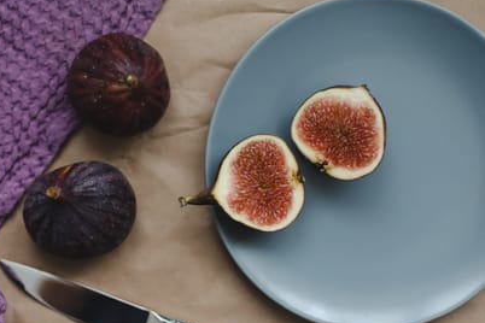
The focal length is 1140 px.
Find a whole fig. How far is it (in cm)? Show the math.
Location: (80, 210)
Endpoints: (23, 219), (134, 199)
Apparent size = √((134 − 23)² + (219 − 199)²) = 113 px
Actual size ≈ 6.2 cm
Depth = focal length × actual size / apparent size = 1140 × 6.2 / 113 = 62.5 cm
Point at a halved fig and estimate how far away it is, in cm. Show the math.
Location: (257, 185)
Endpoints: (180, 201), (301, 175)
Apparent size = √((301 − 180)² + (201 − 175)²) = 124 px
Actual size ≈ 6.9 cm
Depth = focal length × actual size / apparent size = 1140 × 6.9 / 124 = 63.4 cm
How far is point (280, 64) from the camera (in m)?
0.654
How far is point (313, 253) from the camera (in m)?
0.655
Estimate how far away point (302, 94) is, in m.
0.658
